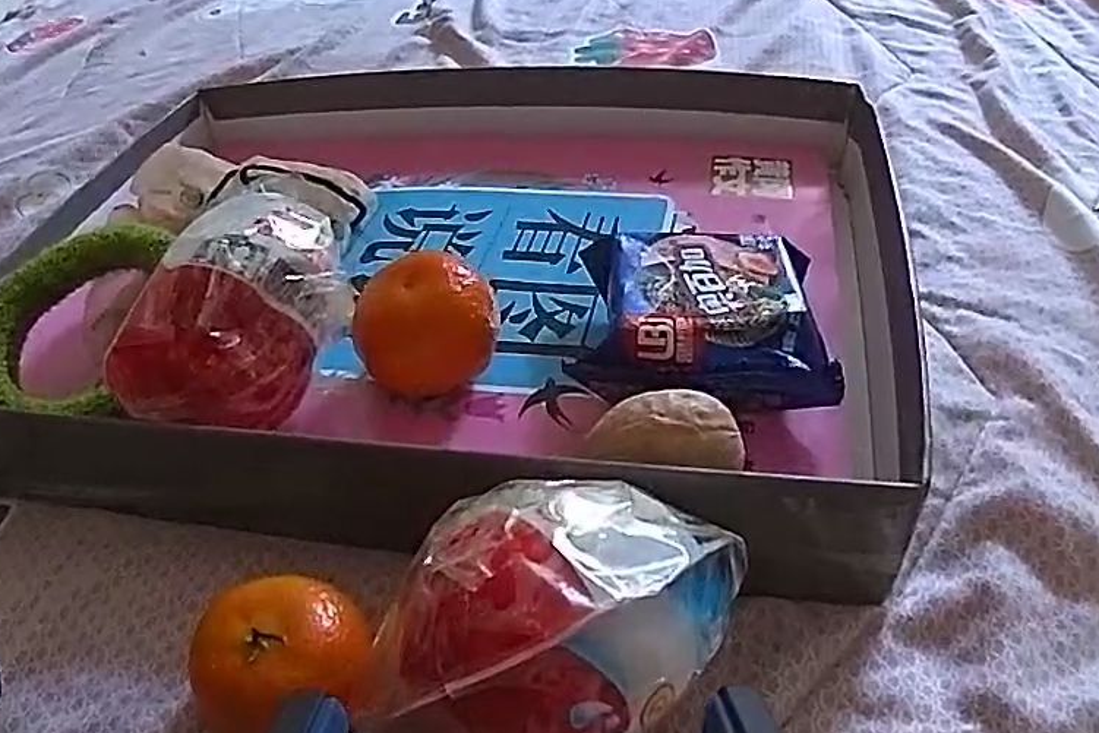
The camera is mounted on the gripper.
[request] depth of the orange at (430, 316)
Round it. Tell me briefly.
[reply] Seen from the camera, the orange at (430, 316) lies at a depth of 9 in.
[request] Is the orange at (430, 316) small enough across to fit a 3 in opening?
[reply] yes
